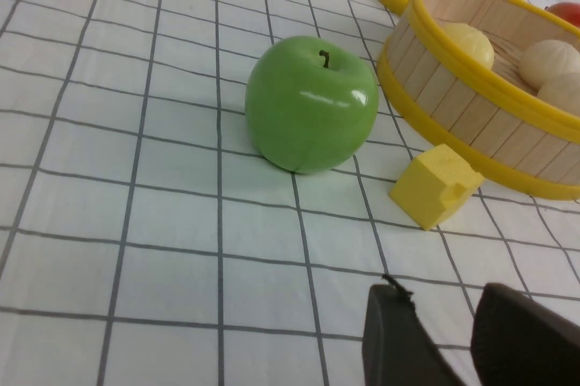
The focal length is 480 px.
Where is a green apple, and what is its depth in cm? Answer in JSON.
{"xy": [311, 105], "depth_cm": 26.4}
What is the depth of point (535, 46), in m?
0.448
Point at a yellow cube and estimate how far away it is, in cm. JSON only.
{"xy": [434, 185], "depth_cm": 28.9}
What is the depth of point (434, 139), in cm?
37.2
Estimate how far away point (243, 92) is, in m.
0.349
